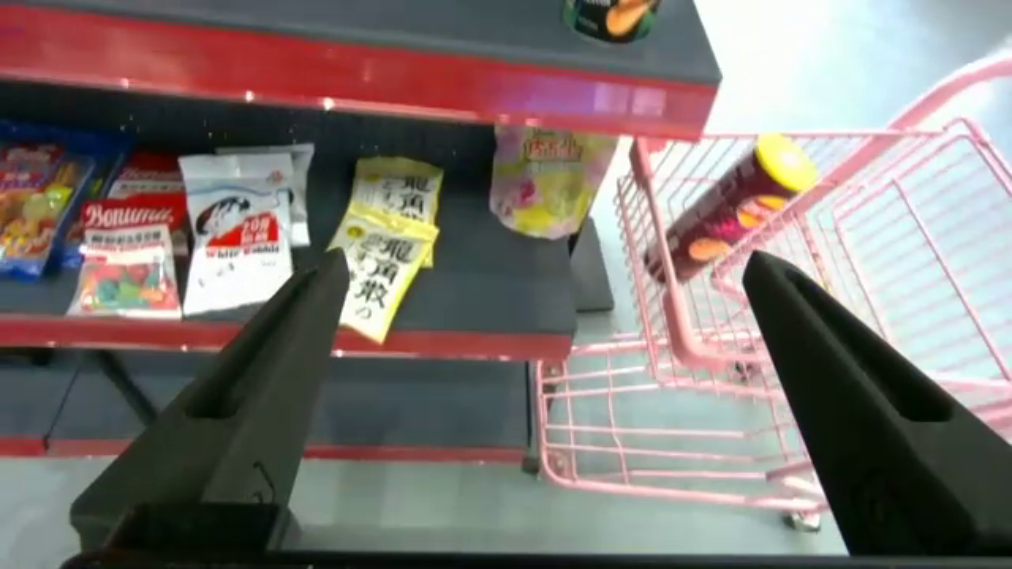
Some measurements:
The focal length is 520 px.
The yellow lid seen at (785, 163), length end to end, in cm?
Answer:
6.8 centimetres
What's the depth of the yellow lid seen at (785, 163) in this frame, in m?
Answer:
0.506 metres
